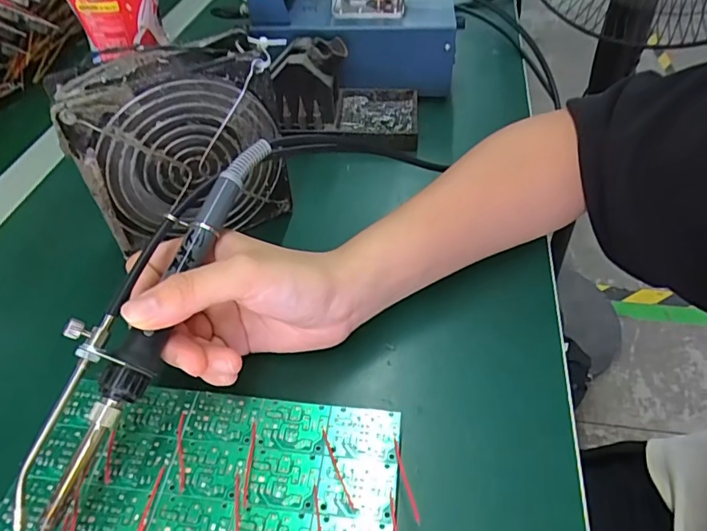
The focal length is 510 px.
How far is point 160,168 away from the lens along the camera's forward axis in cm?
30.2

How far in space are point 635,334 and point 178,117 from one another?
1220mm

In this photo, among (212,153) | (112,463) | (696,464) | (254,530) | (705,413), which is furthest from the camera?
(705,413)

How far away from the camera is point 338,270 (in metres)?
0.261

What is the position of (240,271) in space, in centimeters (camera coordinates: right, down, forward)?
(-5.2, 0.3, 23.2)

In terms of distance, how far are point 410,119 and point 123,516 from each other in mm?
361

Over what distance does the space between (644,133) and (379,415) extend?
8.14 inches

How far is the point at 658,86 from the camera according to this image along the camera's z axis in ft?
0.934

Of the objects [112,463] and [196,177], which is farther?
[196,177]

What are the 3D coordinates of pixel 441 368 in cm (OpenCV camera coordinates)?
(4.9, 5.7, 28.2)

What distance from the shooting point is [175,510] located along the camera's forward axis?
223 millimetres

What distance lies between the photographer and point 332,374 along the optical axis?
0.916 ft

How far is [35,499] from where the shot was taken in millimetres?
228

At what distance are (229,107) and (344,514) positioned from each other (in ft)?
0.745

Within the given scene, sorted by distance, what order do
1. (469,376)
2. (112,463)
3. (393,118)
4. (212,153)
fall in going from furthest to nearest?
(393,118) > (212,153) > (469,376) > (112,463)

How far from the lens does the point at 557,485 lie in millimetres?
239

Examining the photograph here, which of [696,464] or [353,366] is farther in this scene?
[696,464]

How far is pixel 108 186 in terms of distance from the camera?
29.3cm

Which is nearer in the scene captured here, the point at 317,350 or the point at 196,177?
the point at 317,350

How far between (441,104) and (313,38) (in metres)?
0.136

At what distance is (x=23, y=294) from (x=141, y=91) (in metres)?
0.159

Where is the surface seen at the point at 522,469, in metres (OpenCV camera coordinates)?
(0.082, 0.099, 0.246)

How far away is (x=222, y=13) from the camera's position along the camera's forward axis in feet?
1.813
